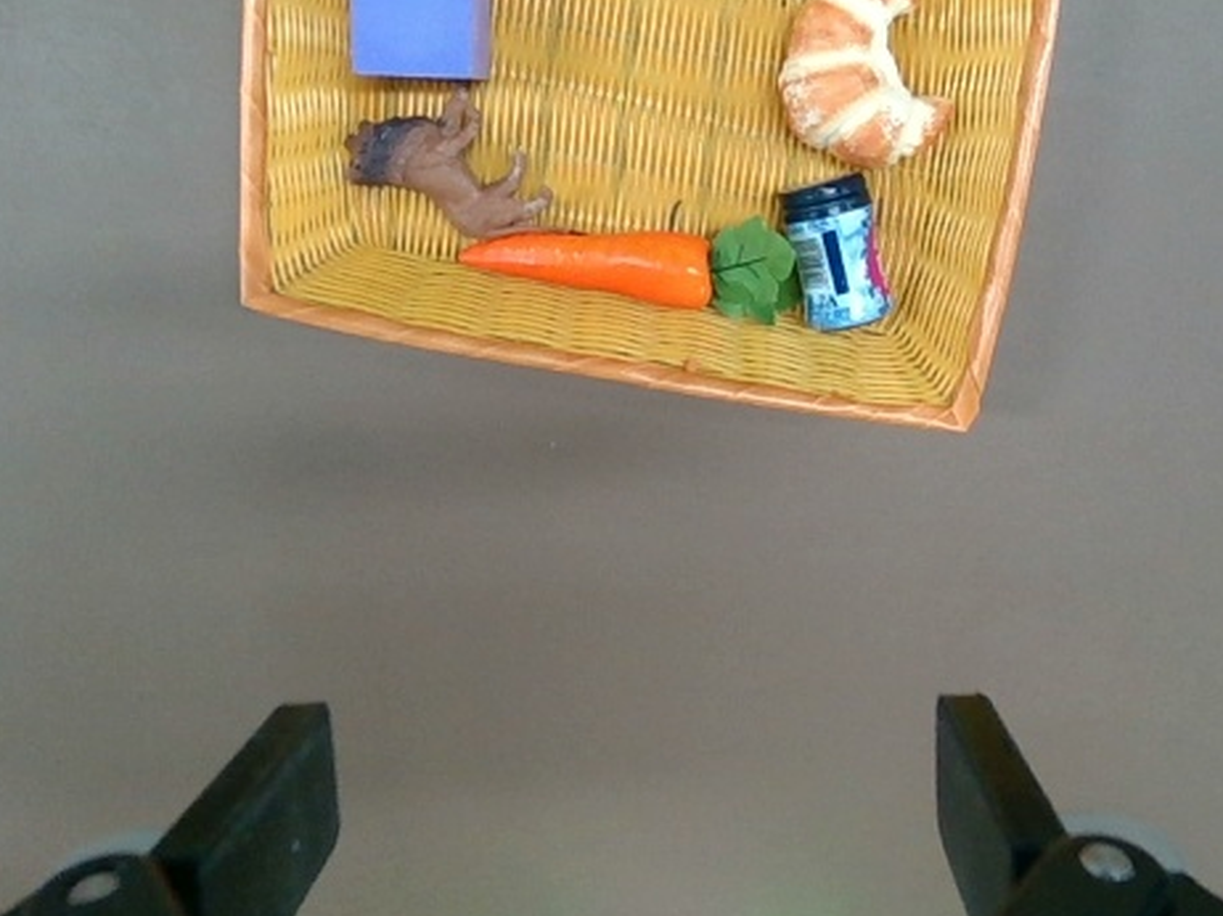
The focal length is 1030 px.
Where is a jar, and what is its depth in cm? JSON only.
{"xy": [840, 252], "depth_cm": 53.8}
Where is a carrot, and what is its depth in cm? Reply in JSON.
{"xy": [594, 263], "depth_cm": 56.1}
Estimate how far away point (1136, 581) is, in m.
0.618
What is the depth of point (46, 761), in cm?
64.1
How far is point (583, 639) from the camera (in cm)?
62.4
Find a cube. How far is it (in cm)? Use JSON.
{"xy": [422, 9], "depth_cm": 50.1}
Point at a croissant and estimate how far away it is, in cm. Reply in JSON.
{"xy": [861, 70], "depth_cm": 52.1}
